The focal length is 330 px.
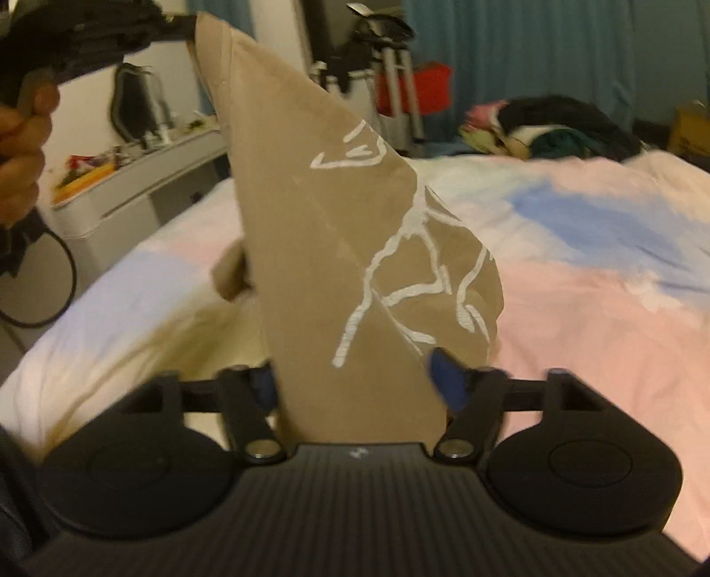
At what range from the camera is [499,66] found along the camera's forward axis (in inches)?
49.40

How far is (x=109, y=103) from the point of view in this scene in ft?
3.81

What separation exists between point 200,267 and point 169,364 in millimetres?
196

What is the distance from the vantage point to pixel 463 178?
0.55 meters

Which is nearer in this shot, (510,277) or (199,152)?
(510,277)

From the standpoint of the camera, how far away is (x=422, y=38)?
1285mm

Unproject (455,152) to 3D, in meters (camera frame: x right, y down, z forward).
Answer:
(0.407, -0.544, 1.309)

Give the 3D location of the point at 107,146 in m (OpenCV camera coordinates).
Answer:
(-1.318, -0.681, 1.214)

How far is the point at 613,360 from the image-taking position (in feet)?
0.69

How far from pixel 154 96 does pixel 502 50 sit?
1.92m

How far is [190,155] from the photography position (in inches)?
55.47

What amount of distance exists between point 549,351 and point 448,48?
1.59 m

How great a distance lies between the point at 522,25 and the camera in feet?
3.54

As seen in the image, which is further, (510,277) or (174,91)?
(174,91)

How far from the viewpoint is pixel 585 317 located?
0.26 meters

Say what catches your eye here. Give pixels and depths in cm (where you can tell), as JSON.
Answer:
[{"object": "bed", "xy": [598, 275], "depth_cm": 29.2}, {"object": "white table", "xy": [147, 182], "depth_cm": 118.5}, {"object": "shirt", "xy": [337, 248]}]

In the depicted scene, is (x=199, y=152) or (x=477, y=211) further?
(x=199, y=152)

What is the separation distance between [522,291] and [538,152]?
1.01 m
